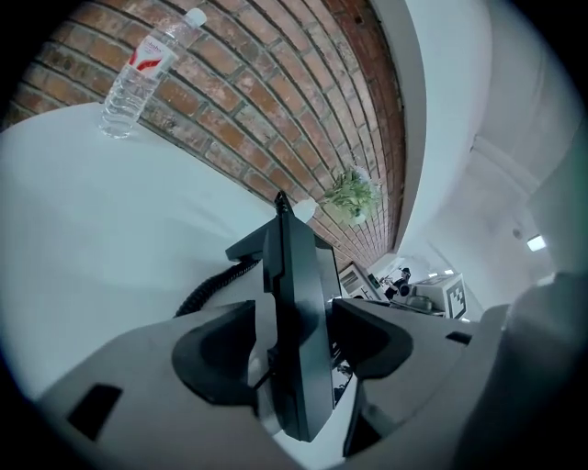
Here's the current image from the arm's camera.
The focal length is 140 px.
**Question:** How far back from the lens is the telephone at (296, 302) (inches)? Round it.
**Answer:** 4 inches

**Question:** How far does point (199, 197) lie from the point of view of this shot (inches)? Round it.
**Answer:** 8 inches

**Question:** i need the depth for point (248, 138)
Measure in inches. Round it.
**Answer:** 12 inches

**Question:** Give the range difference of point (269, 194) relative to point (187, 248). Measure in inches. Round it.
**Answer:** 13 inches

